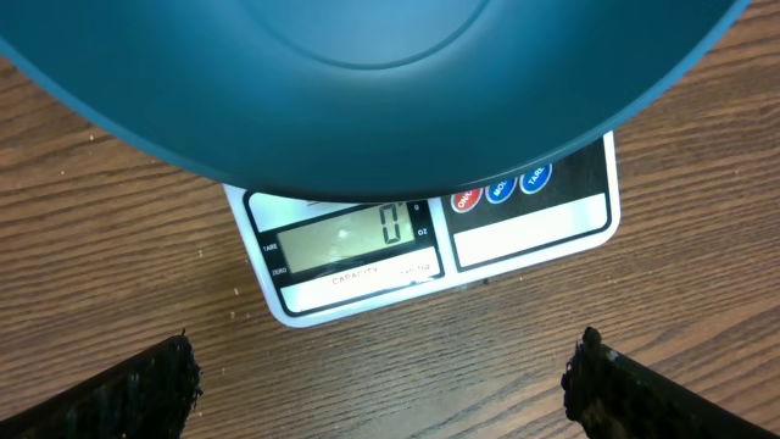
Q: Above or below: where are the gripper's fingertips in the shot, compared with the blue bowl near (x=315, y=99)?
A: below
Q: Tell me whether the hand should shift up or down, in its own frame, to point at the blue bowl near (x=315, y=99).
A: up
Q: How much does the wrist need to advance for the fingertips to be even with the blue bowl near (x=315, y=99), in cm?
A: 6.2
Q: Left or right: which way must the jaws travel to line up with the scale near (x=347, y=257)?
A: left
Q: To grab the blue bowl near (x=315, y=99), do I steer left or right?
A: left
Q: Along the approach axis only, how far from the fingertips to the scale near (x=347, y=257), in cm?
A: 6.6
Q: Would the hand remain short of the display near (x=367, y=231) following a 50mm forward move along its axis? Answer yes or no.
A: yes
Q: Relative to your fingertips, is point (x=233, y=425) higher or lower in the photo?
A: lower
